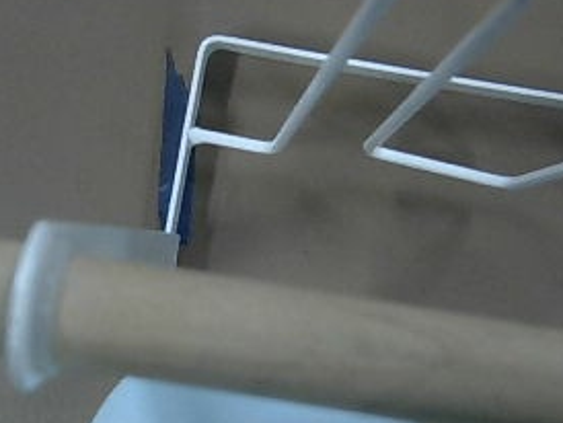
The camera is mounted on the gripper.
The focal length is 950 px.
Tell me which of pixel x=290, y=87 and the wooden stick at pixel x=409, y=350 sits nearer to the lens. the wooden stick at pixel x=409, y=350
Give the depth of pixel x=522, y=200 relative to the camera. 27.8 centimetres
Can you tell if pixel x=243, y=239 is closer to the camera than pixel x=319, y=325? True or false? false
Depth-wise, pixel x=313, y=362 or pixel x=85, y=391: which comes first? pixel x=313, y=362
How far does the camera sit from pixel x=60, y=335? 10.2 centimetres
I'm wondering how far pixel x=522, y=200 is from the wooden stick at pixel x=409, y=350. 18.4 centimetres
